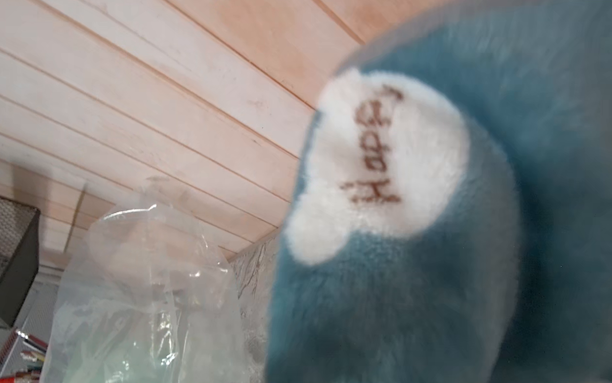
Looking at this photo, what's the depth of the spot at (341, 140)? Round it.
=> 9 centimetres
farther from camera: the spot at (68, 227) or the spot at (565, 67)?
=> the spot at (68, 227)
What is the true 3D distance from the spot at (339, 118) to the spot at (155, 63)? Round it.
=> 26 centimetres
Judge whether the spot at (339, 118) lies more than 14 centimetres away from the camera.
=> nope
